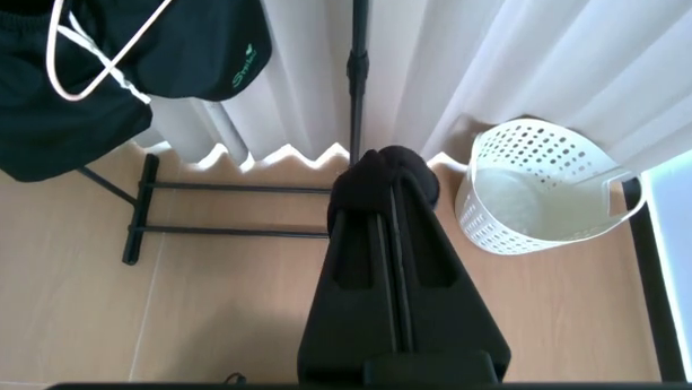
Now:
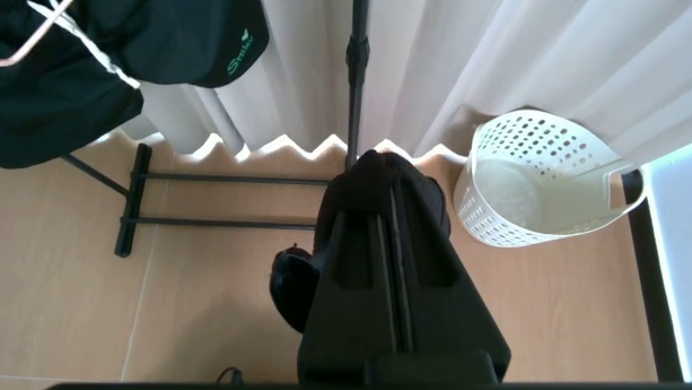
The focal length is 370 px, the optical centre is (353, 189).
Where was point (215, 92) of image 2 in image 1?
[220, 104]
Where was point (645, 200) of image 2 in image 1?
[644, 207]
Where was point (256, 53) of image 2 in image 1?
[259, 67]
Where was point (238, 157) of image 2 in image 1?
[243, 167]
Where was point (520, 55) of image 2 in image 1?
[517, 66]
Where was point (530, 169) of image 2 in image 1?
[530, 177]
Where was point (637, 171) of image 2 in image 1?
[635, 178]
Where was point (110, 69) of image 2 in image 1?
[123, 85]
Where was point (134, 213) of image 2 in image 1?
[142, 221]
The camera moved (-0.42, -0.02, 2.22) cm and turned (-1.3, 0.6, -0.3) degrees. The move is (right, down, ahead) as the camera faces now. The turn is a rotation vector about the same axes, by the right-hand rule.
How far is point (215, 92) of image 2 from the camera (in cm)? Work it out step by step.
Match in image 1: (220, 104)
Lens distortion: small
With the camera's turn undone = (220, 104) rotated by (1.3, -0.6, 0.3) degrees = (215, 94)
Disparity in y = 94 - 92 = 2 px, too small to triangulate
Depth: about 96.8 cm
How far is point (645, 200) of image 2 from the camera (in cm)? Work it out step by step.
Match in image 1: (644, 207)
Lens distortion: small
With the camera's turn undone = (644, 207) rotated by (1.3, -0.6, 0.3) degrees = (637, 200)
Disparity in x = 637 - 645 = -8 px, too small to triangulate
Depth: about 126.3 cm
